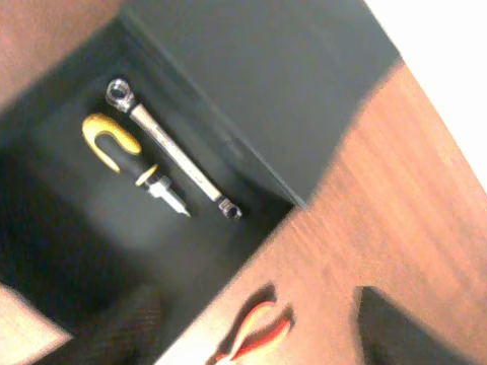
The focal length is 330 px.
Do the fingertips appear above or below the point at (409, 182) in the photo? Below
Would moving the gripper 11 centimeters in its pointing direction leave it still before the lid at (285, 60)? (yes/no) Yes
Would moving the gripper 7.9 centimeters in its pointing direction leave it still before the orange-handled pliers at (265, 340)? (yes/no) Yes
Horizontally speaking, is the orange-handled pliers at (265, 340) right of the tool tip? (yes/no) Yes
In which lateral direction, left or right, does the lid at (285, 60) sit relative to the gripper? Right
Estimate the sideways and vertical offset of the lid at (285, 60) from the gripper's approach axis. Right by 2.8 centimeters, then up by 4.6 centimeters
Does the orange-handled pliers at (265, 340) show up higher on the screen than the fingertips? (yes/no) No
